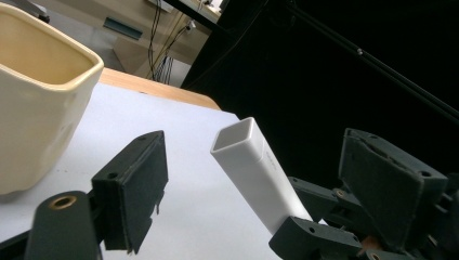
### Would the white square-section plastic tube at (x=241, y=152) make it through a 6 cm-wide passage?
Yes.

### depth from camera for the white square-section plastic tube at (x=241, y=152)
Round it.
10 cm.

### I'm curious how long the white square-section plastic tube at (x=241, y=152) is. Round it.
6 cm.

